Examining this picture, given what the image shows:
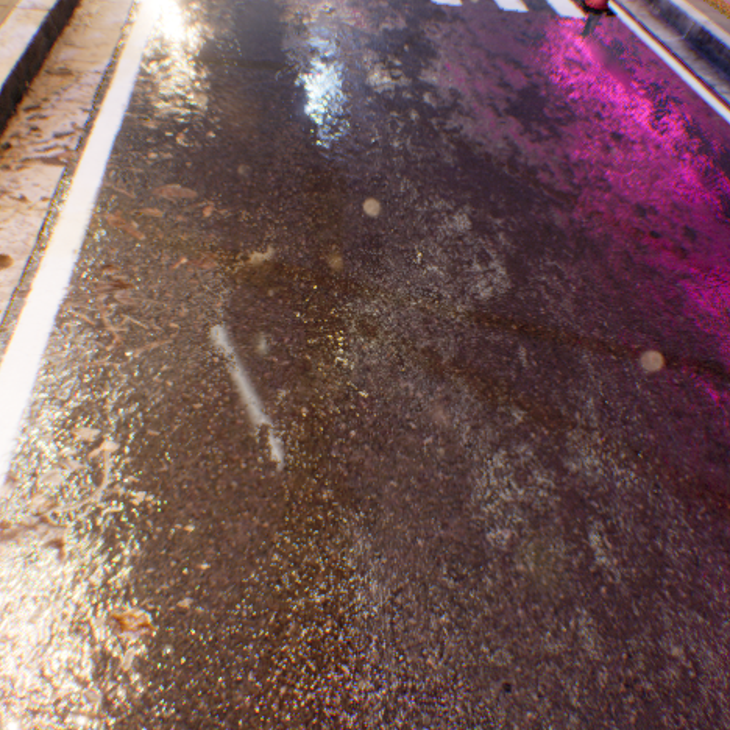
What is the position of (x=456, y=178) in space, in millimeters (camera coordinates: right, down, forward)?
(619, -1269, 3263)

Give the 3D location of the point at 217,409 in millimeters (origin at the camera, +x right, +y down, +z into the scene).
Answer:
(-607, 174, 2108)

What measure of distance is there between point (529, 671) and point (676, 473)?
1.09 meters

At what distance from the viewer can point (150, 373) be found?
7.10ft

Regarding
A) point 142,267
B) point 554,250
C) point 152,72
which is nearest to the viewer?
point 142,267

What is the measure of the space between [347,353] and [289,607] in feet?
3.50

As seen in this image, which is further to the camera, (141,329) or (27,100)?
(27,100)

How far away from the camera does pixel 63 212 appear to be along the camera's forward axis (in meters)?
2.64

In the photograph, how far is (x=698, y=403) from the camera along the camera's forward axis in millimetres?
2425

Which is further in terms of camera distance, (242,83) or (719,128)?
(719,128)

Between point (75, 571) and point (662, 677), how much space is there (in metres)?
1.99

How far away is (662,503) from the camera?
2104 mm

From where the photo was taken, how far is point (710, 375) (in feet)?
8.33

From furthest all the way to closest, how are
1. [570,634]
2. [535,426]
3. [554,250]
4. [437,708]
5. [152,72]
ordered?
[152,72], [554,250], [535,426], [570,634], [437,708]

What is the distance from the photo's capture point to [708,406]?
242 centimetres

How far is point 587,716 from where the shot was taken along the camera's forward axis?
5.44 feet

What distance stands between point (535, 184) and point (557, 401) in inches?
69.4

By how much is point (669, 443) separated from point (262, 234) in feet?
7.49

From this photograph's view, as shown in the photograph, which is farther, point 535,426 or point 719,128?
point 719,128

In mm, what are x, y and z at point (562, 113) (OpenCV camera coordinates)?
(1666, -2132, 3999)

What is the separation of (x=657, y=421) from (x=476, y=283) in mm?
1115

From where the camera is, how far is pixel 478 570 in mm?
1871

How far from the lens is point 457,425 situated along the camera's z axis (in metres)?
2.20
